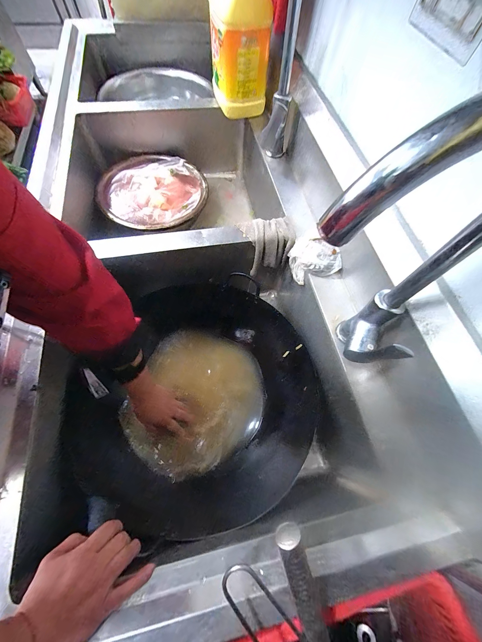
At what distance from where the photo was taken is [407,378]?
394 millimetres

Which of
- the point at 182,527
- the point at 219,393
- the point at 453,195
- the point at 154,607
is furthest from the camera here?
the point at 219,393

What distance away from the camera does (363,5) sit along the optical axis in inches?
14.77

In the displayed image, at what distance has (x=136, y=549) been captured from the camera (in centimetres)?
32.8

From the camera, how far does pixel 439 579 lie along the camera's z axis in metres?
0.34

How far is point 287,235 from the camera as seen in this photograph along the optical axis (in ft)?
1.84

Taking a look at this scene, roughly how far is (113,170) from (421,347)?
3.333 ft

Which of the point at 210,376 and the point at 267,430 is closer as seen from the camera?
the point at 267,430

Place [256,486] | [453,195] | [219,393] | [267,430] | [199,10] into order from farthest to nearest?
[199,10] > [219,393] > [267,430] > [256,486] > [453,195]

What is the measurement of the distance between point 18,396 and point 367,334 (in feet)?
1.86

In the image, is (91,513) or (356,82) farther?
(356,82)

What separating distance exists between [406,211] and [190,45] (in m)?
1.22

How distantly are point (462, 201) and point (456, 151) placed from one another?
0.34 m

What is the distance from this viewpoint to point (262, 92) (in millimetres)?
716

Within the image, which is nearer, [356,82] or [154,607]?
[154,607]

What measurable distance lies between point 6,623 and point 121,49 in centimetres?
167.5

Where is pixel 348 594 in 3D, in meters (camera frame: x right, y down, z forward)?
(0.133, 0.339, 0.299)

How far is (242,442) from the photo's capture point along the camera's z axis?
55.3 cm

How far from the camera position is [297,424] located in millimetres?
527

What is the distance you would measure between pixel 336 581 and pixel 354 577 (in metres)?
0.02

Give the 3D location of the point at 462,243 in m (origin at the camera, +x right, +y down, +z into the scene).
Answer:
(0.215, -0.076, 0.235)

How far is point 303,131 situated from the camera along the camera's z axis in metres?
0.57

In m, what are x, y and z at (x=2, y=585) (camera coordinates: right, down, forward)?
(-0.298, 0.331, 0.302)
